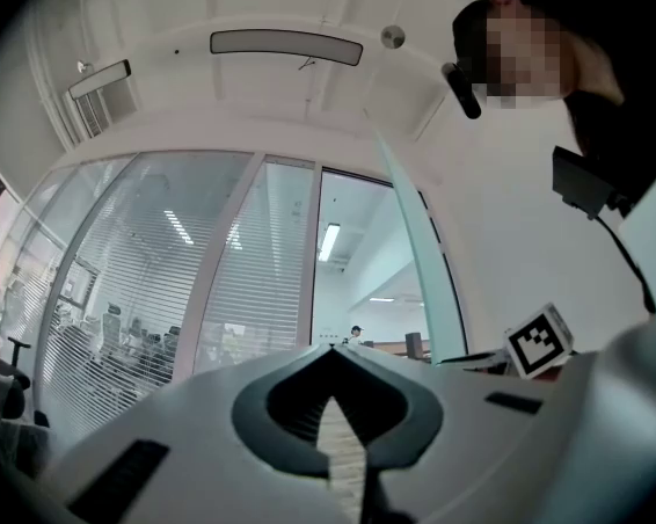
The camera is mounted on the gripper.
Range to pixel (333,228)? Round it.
284 cm
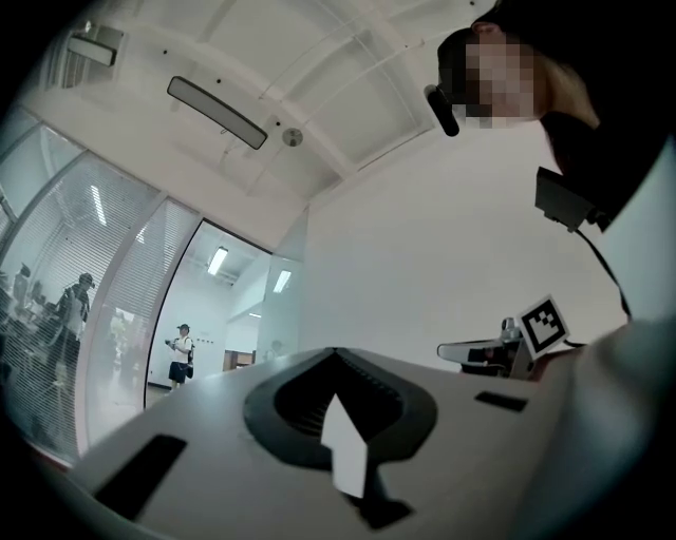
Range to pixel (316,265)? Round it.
184 cm
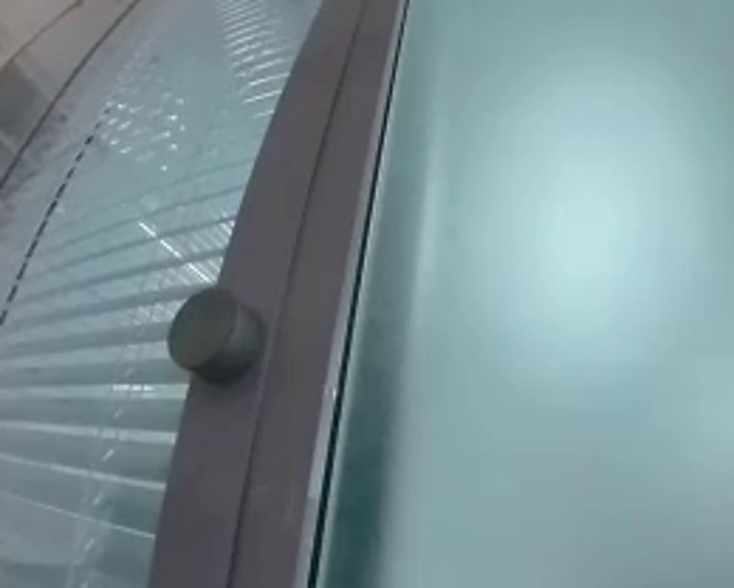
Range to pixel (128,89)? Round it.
39 cm
